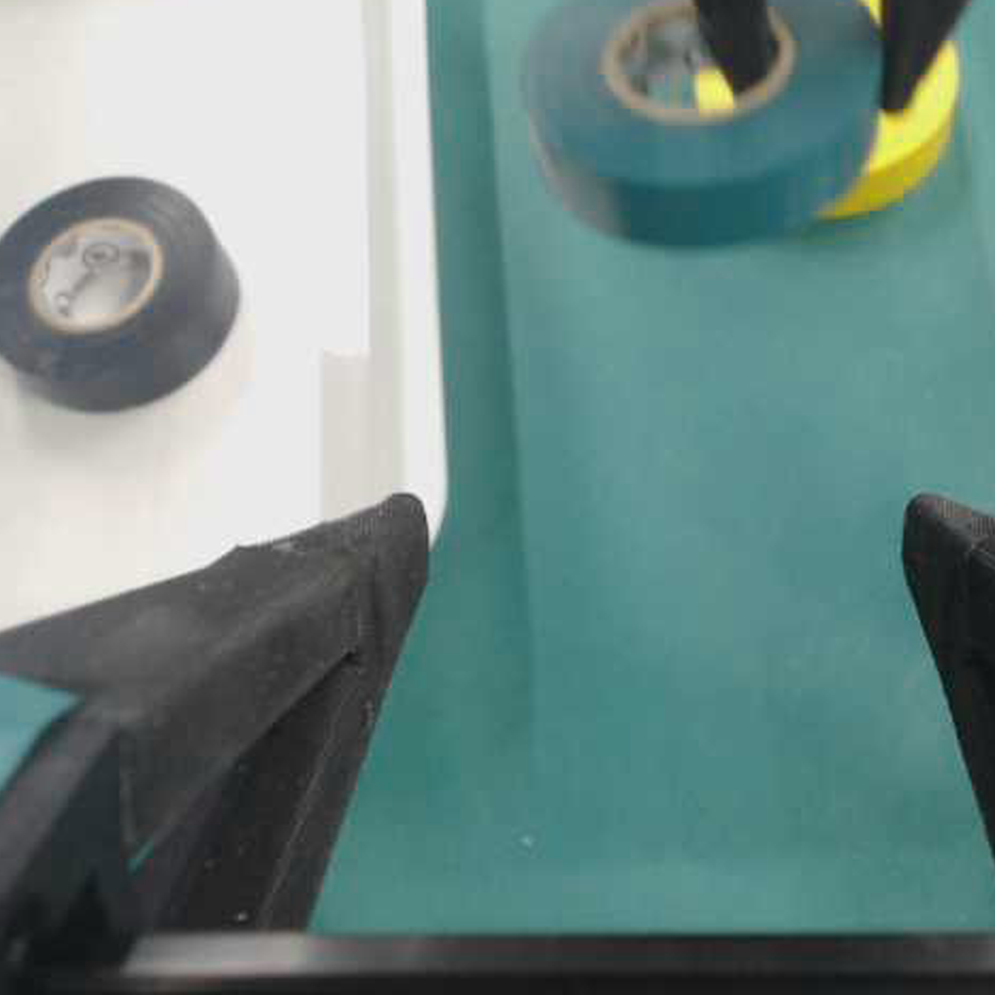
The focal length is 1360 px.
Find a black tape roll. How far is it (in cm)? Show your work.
Pixel: (113, 282)
Edge pixels: (27, 378), (197, 208)
Size in pixels = sqrt((197 - 27)^2 + (378 - 208)^2) = 240 px
Physical size ≈ 6.5 cm
Depth = focal length * physical size / size in pixels = 1360 * 6.5 / 240 = 36.8 cm
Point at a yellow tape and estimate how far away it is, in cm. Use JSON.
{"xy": [912, 137], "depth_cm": 37.5}
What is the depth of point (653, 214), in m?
0.232
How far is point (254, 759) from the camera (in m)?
0.135
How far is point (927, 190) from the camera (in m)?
0.388
